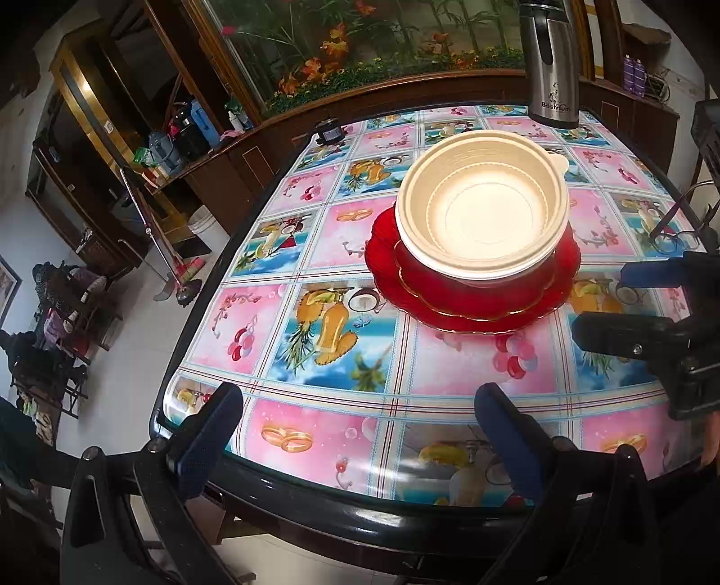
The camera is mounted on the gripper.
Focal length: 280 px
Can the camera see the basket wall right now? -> Nope.
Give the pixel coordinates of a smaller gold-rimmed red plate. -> (450, 297)
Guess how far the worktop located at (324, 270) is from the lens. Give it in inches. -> 13.4
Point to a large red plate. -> (387, 266)
